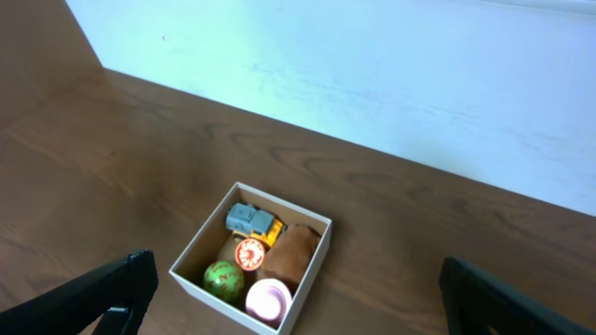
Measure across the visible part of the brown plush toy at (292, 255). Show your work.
Actual size ≈ 6.2 cm
Edge pixels: (273, 246), (308, 263)
Size in pixels = √((308 - 273)² + (263 - 246)²) = 39 px
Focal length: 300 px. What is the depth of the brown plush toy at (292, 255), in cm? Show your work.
Depth = focal length × actual size / size in pixels = 300 × 6.2 / 39 = 47.7 cm
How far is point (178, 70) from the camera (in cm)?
84.1
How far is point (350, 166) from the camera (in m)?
0.697
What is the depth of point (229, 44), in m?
0.690
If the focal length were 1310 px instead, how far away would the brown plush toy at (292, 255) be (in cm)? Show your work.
Depth = focal length × actual size / size in pixels = 1310 × 6.2 / 39 = 208.3 cm
